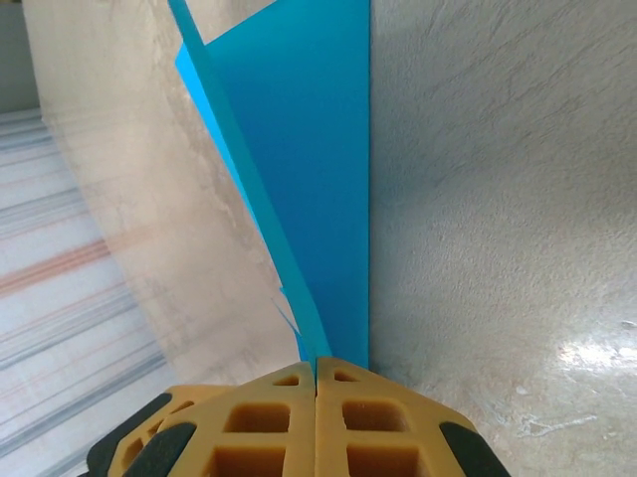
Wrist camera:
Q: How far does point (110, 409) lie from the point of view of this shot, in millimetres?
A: 638
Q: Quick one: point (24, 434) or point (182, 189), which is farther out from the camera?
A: point (24, 434)
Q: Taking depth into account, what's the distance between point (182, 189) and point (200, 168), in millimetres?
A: 45
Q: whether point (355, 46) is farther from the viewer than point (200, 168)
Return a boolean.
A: false
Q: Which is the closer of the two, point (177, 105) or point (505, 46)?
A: point (505, 46)
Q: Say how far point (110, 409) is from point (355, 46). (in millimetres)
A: 712
